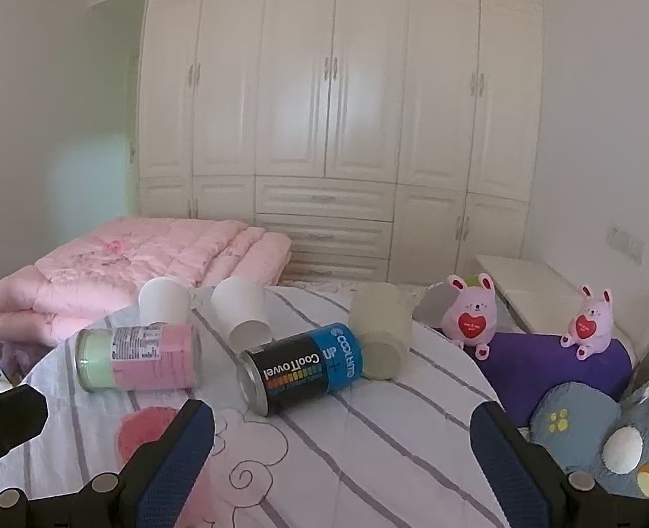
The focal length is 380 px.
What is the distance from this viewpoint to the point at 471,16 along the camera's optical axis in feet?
5.43

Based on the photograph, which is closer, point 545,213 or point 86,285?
point 86,285

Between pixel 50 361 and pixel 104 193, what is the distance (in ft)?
10.55

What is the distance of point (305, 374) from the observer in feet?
1.07

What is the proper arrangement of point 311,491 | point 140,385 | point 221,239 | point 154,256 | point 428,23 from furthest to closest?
point 428,23 > point 221,239 > point 154,256 > point 140,385 > point 311,491

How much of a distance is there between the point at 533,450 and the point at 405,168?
203.1 centimetres

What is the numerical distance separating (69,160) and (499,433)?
337.9 centimetres

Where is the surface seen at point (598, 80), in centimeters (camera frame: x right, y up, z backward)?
(115.6, 84.3, -116.4)

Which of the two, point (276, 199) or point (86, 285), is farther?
point (276, 199)

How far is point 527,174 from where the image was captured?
1888 mm

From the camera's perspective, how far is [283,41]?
1.83m

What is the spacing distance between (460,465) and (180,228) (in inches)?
59.66

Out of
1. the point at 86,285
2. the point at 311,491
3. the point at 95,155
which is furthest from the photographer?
the point at 95,155

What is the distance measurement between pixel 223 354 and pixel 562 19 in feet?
7.17

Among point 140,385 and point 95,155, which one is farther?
point 95,155

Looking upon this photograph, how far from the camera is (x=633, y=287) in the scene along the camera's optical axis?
966 mm

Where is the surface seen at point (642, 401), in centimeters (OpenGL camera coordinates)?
(61.8, -24.5, -49.7)

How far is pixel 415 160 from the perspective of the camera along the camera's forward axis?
196.5cm

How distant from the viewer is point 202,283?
1.14 metres

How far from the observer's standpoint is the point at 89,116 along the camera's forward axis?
2.65 meters

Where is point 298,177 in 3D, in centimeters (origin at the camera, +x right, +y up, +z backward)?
(-14.6, 48.5, -206.8)

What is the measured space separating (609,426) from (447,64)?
188.3 cm

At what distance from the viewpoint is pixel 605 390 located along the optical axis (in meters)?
0.63
